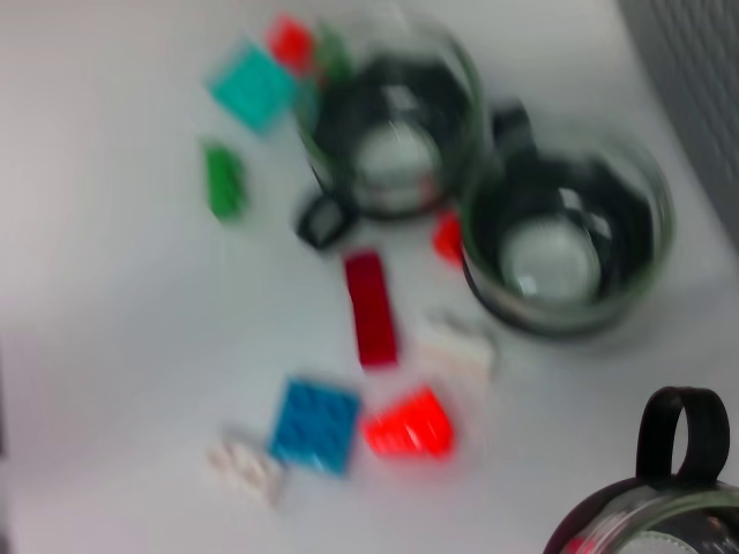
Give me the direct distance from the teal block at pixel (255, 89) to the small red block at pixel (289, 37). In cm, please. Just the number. 3.4
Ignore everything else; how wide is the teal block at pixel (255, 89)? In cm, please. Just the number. 3.3
